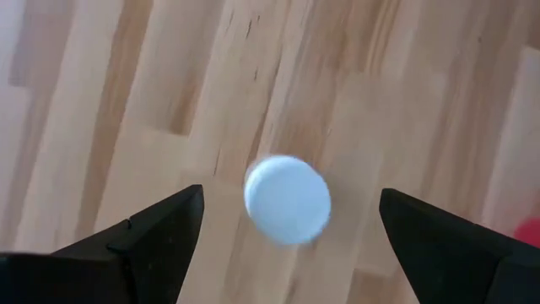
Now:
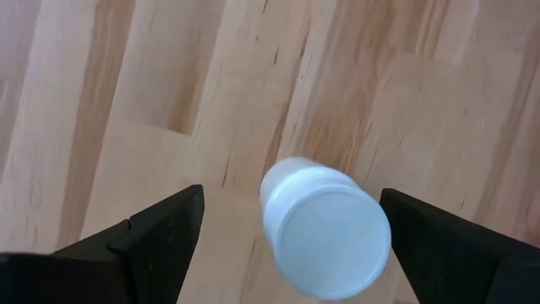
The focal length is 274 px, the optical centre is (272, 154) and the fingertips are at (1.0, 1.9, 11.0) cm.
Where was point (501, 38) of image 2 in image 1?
[431, 61]
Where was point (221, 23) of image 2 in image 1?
[213, 46]
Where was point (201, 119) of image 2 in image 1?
[196, 123]
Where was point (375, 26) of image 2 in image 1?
[334, 51]
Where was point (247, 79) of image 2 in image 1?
[234, 92]
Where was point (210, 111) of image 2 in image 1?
[204, 116]
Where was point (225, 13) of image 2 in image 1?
[217, 40]
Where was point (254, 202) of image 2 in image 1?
[238, 190]
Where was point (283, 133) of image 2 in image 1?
[262, 134]
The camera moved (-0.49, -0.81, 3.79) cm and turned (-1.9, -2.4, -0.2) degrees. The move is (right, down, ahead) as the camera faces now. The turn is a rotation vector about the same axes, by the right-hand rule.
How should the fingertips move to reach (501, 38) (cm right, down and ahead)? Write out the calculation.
Same point in image 1: (431, 61)
Lens distortion: small
Without the rotation = (431, 61) rotated by (1.9, 2.4, 0.2) degrees = (449, 49)
Disparity in x = 449 - 501 = -52 px
Pixels from centre = 449 - 272 = 177 px
Depth = (focal length * move right - pixels from centre * move ahead) / disparity = (274 * (-0.49) - 177 * 3.79) / (-52) = (-134.26 - 670.83) / (-52) = -805.09 / (-52) = 15.5 cm
Right of the camera: about 13.2 cm
Down from the camera: about -6.7 cm
Offset = (right, down, depth) - fingertips = (13.2, -6.7, 15.5) - (1.0, 1.9, 11.0) = (12.2, -8.6, 4.5) cm
Between the fingers? no
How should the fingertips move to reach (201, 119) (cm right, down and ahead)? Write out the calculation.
Same point in image 1: (196, 123)
Lens distortion: small
Without the rotation = (196, 123) rotated by (1.9, 2.4, 0.2) degrees = (208, 114)
Disparity in x = 208 - 201 = 7 px, too small to triangulate
Depth: about 14.4 cm
Right of the camera = (x - centre x) * depth / focal length = (201 - 272) * 14.4 / 274 = -3.7 cm
Down from the camera = (y - centre y) * depth / focal length = (119 - 154) * 14.4 / 274 = -1.8 cm
Offset = (right, down, depth) - fingertips = (-3.7, -1.8, 14.4) - (1.0, 1.9, 11.0) = (-4.7, -3.7, 3.4) cm
Between the fingers? no
